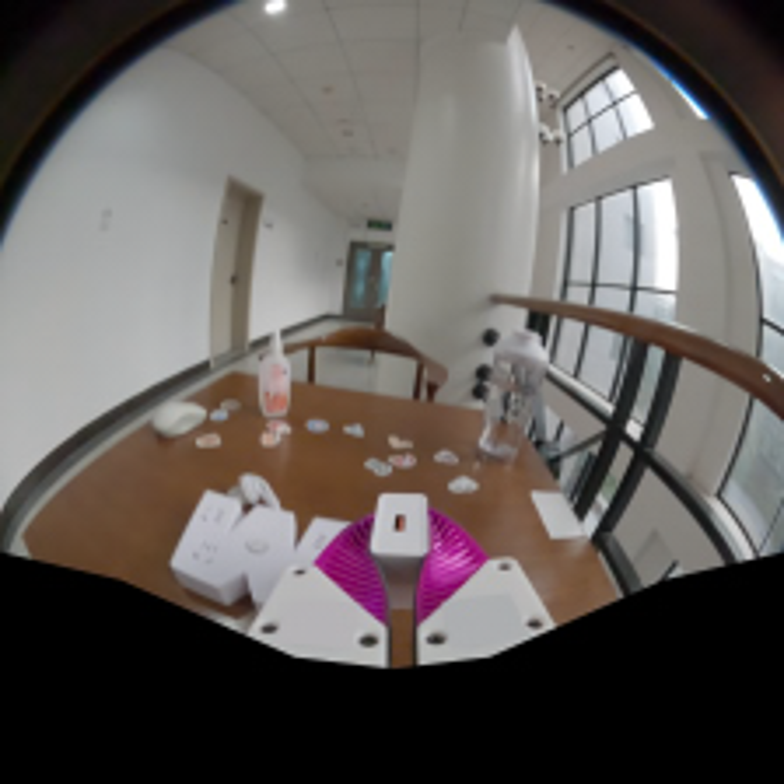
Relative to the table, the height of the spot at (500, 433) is 2.2 inches.
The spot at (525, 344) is 7.6 inches above the table.
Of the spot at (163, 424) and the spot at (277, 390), the spot at (277, 390) is higher.
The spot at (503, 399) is 4.3 inches above the table.
